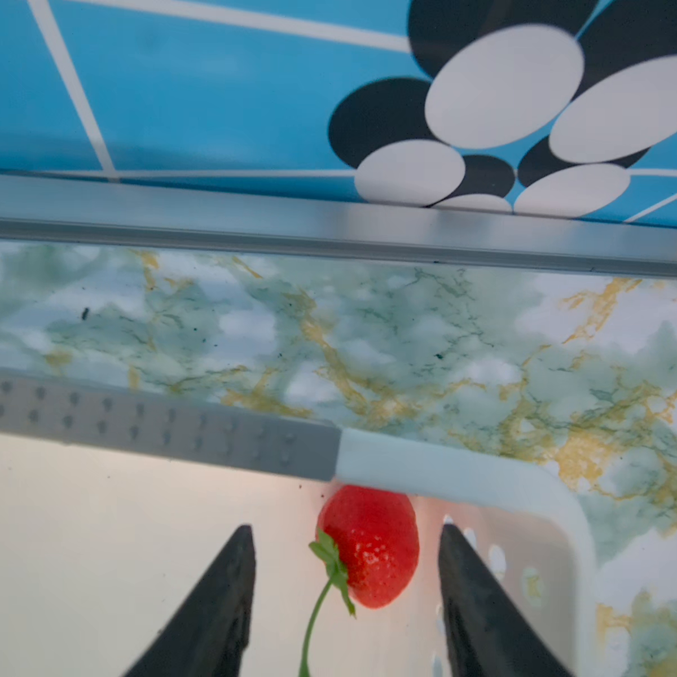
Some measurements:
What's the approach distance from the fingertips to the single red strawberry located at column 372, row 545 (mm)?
21 millimeters
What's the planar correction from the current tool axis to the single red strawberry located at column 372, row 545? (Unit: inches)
0.5 inches to the right and 1.1 inches down
